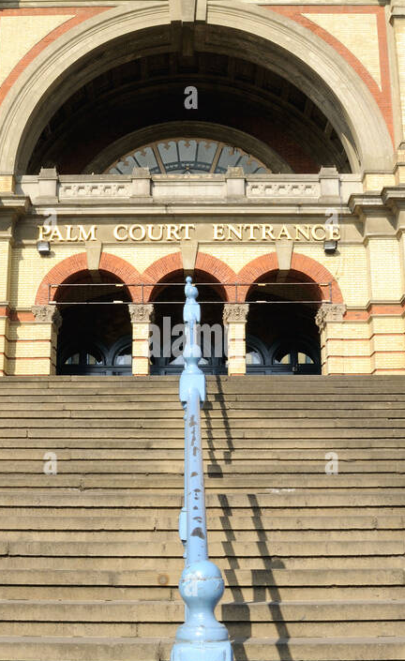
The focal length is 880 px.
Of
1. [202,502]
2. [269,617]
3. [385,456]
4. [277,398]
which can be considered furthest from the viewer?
[277,398]

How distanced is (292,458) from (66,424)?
2919 millimetres

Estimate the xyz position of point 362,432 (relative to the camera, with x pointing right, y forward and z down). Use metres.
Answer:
(1.89, 10.35, 1.21)

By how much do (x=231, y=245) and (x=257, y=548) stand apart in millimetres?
14654

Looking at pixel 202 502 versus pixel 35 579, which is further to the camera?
pixel 35 579

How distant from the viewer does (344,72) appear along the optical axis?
879 inches

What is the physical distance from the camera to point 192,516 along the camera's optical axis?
183 inches

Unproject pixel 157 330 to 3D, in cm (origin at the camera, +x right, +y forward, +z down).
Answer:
(-115, 2266, 1)

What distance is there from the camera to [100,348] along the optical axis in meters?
24.3

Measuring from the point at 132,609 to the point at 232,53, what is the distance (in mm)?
20248

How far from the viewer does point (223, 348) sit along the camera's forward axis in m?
23.6

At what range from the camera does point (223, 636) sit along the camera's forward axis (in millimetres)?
2931

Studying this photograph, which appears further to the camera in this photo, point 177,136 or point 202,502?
point 177,136

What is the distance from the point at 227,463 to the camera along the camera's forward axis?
9384 mm

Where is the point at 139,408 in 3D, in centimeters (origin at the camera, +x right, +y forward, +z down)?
(-82, 1131, 101)

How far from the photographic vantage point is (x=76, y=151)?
26111 mm

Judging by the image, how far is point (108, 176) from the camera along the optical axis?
21.8 meters

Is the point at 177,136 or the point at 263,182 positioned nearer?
the point at 263,182

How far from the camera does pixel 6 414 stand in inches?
438

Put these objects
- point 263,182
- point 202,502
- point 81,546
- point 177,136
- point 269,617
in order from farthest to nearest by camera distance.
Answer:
1. point 177,136
2. point 263,182
3. point 81,546
4. point 269,617
5. point 202,502

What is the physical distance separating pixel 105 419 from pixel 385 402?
3.72 m

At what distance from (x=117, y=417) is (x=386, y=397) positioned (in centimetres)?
366

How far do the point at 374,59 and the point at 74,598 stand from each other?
61.9 ft
